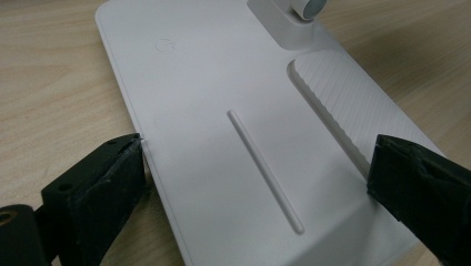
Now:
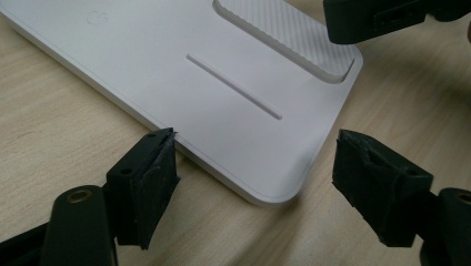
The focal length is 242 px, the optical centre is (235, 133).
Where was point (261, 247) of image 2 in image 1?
out of view
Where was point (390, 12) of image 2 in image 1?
moved
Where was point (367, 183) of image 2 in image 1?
on the gripper
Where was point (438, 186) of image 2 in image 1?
out of view
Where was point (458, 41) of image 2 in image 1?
out of view
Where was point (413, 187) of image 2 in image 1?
on the gripper
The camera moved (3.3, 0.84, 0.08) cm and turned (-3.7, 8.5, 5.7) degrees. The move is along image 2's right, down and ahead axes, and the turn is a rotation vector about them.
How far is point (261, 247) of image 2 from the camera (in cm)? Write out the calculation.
Same point in image 1: out of view, so can't triangulate
Depth ~ 9.9 cm
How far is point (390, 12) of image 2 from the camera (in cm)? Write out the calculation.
Same point in image 1: it moved, so can't triangulate
Depth ~ 10.3 cm
